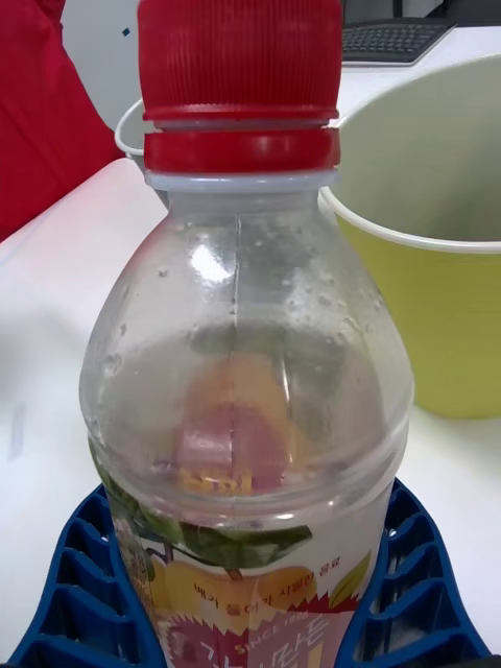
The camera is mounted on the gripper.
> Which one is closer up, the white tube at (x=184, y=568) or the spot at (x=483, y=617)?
not found
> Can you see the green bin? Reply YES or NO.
YES
